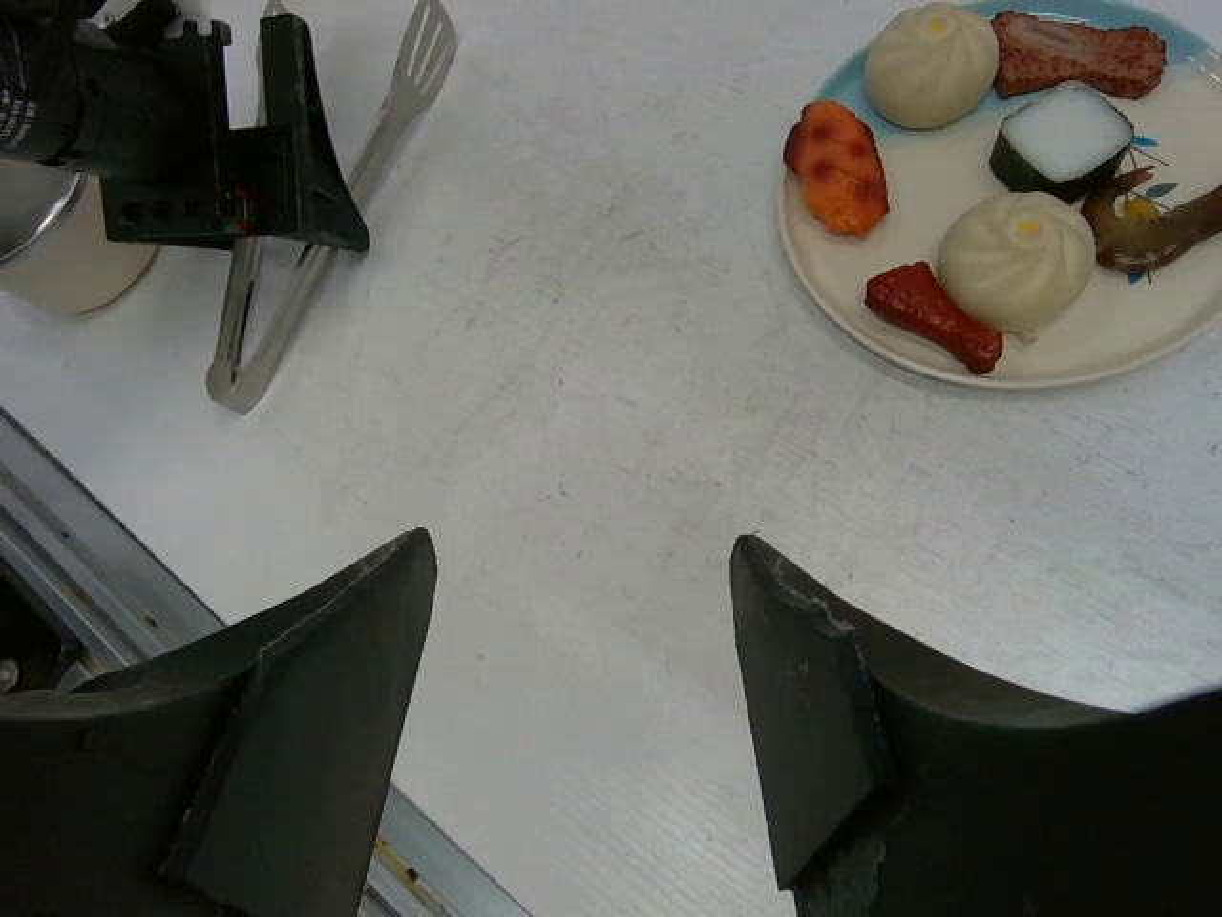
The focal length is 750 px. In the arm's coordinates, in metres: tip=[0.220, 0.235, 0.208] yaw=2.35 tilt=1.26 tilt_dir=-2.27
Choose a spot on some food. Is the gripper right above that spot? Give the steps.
Food: pixel (833, 161)
Where the gripper would land: (714, 659)
Offset right in the picture ≈ 0.070 m
Offset up in the picture ≈ 0.220 m
Picture right, in the arm's axes = (cos(yaw), sin(yaw)) = (cos(2.35), sin(2.35)) = (-0.703, 0.711)
Picture up, in the arm's axes = (-sin(yaw), cos(yaw)) = (-0.711, -0.703)
Move = offset right × picture right + offset up × picture up = 0.070 × (-0.703, 0.711) + 0.220 × (-0.711, -0.703) = (-0.206, -0.105) m
Target = tip + move = (0.220, 0.235) + (-0.206, -0.105) = (0.014, 0.130) m
Distance to move = √((-0.206)² + (-0.105)²) = 0.231 m
Lined up (within 0.02 m)? 0.231 ≥ 0.02, so no
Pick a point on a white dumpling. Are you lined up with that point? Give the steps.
White dumpling: pixel (930, 65)
Where the gripper would land: (714, 659)
Offset right in the picture ≈ 0.117 m
Offset up in the picture ≈ 0.255 m
Picture right, in the arm's axes = (cos(yaw), sin(yaw)) = (cos(2.35), sin(2.35)) = (-0.703, 0.711)
Picture up, in the arm's axes = (-sin(yaw), cos(yaw)) = (-0.711, -0.703)
Move = offset right × picture right + offset up × picture up = 0.117 × (-0.703, 0.711) + 0.255 × (-0.711, -0.703) = (-0.264, -0.096) m
Target = tip + move = (0.220, 0.235) + (-0.264, -0.096) = (-0.044, 0.139) m
Distance to move = √((-0.264)² + (-0.096)²) = 0.281 m
Lined up (within 0.02 m)? 0.281 ≥ 0.02, so no
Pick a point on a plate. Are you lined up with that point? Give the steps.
Plate: pixel (1131, 319)
Where the gripper would land: (714, 659)
Offset right in the picture ≈ 0.184 m
Offset up in the picture ≈ 0.133 m
Picture right, in the arm's axes = (cos(yaw), sin(yaw)) = (cos(2.35), sin(2.35)) = (-0.703, 0.711)
Picture up, in the arm's axes = (-sin(yaw), cos(yaw)) = (-0.711, -0.703)
Move = offset right × picture right + offset up × picture up = 0.184 × (-0.703, 0.711) + 0.133 × (-0.711, -0.703) = (-0.224, 0.037) m
Target = tip + move = (0.220, 0.235) + (-0.224, 0.037) = (-0.004, 0.272) m
Distance to move = √((-0.224)² + 0.037²) = 0.227 m
Lined up (within 0.02 m)? 0.227 ≥ 0.02, so no
